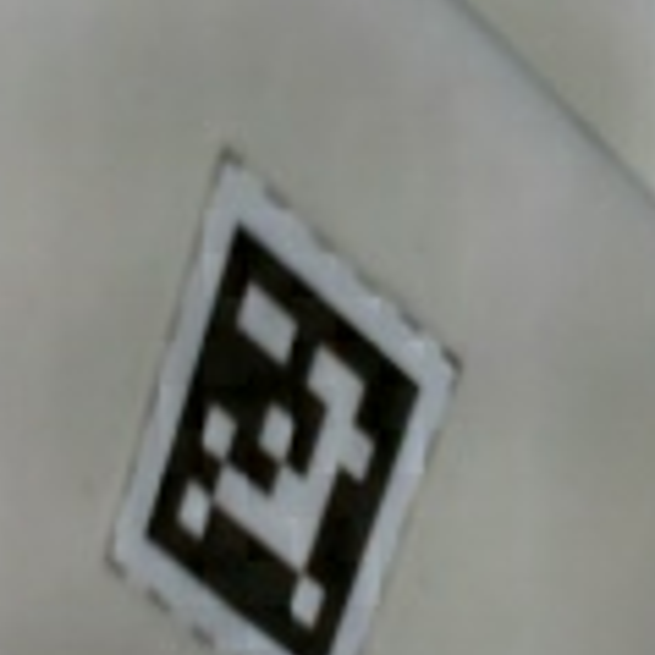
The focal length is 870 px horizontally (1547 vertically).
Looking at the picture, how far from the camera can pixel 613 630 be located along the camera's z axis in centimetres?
9.0

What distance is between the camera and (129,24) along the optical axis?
0.074m

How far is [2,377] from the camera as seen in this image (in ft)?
0.254

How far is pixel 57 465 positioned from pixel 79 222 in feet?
0.043

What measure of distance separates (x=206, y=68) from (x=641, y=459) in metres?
0.047

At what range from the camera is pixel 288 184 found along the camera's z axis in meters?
0.078

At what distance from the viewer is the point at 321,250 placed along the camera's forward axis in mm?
80

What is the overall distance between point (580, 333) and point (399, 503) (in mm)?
20

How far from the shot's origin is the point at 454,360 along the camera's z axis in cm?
8.3

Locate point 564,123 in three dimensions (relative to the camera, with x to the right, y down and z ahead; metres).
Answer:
(0.022, -0.010, 0.081)

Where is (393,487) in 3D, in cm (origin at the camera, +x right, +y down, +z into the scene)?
(0.6, 0.9, 8.4)

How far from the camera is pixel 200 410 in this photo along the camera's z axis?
3.18 inches

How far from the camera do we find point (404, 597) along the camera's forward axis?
3.40 inches

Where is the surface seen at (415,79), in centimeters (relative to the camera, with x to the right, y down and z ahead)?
(0.8, -1.2, 7.8)

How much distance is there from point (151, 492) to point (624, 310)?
46 mm

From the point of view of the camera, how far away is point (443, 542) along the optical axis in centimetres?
8.6
